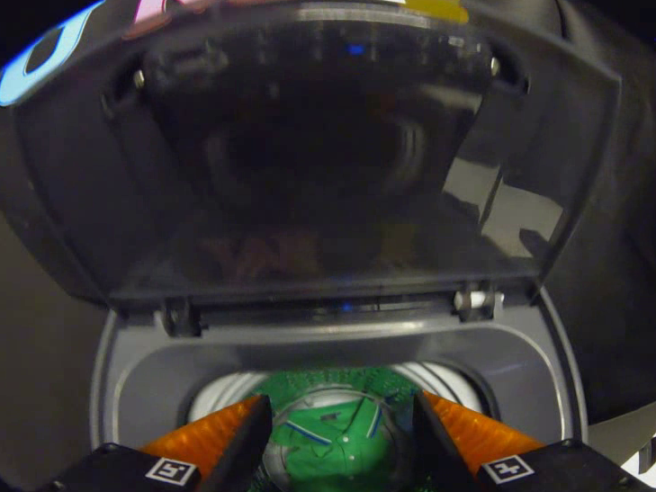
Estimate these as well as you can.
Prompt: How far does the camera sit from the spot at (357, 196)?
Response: The depth is 0.201 m.

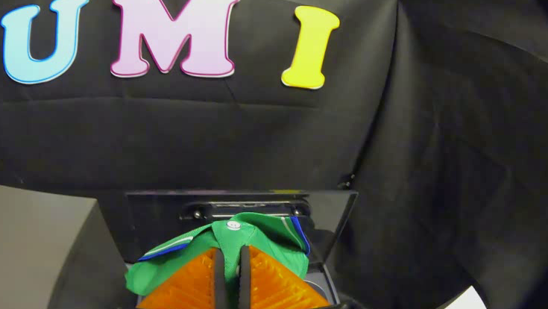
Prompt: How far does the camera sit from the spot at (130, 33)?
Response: The depth is 0.484 m.

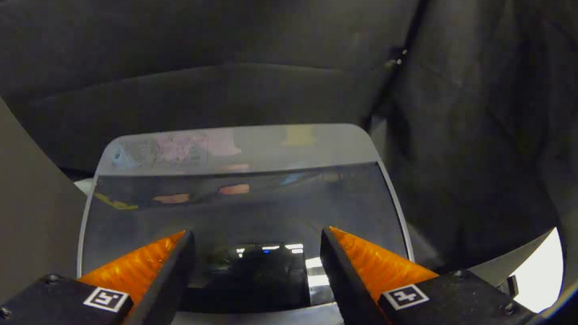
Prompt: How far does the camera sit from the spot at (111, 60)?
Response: The depth is 0.515 m.

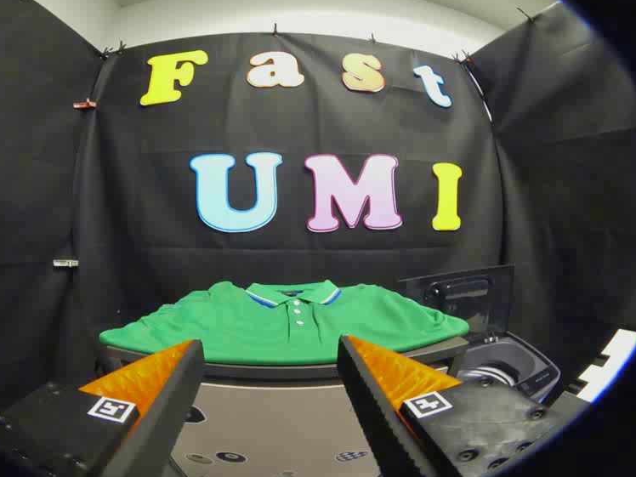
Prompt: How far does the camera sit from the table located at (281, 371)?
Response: The depth is 0.225 m.

